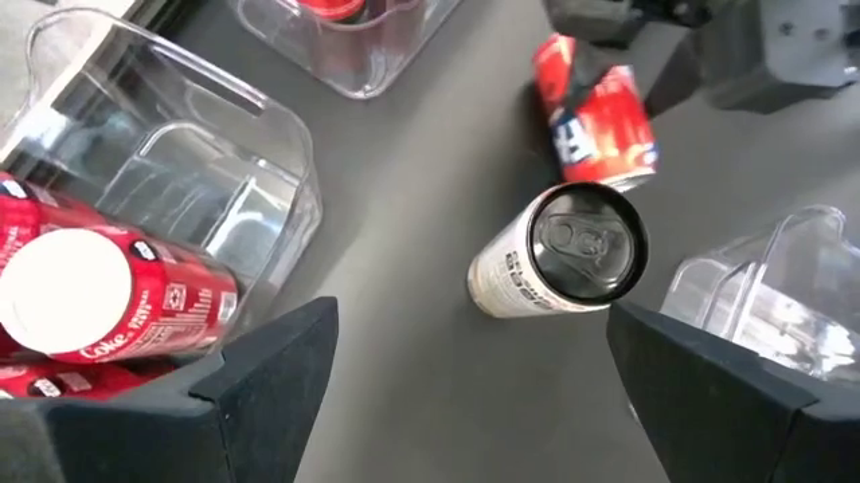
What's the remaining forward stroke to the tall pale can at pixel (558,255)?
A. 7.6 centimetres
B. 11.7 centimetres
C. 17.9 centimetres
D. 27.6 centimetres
A
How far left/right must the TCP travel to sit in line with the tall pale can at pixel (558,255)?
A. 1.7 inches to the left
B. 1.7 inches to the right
B
